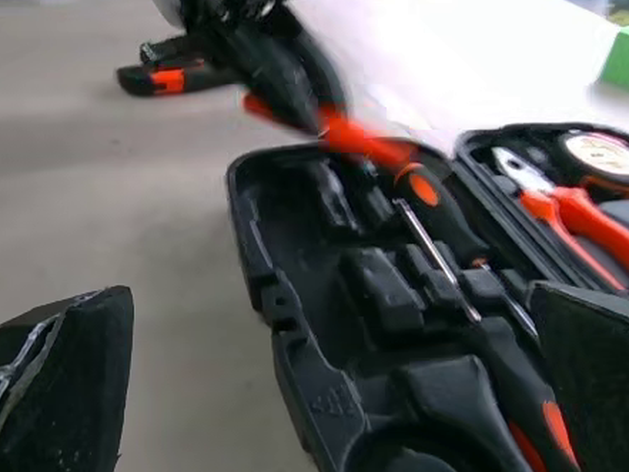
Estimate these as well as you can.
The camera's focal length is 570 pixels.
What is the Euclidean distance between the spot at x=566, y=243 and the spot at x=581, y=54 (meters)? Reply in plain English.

A string stretched from the spot at x=566, y=243 to the spot at x=581, y=54 would measure 0.371 m.

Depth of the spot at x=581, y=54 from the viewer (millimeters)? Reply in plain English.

The distance from the camera to the spot at x=581, y=54 is 597 mm.

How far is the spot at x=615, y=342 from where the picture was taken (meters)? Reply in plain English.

The estimated depth of the spot at x=615, y=342 from the camera is 0.080 m.

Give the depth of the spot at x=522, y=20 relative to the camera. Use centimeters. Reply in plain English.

The estimated depth of the spot at x=522, y=20 from the camera is 66.1 cm.

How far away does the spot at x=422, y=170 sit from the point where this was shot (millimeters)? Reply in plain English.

From the viewpoint of this photo, the spot at x=422, y=170 is 345 mm away.

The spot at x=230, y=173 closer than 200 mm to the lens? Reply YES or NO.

NO

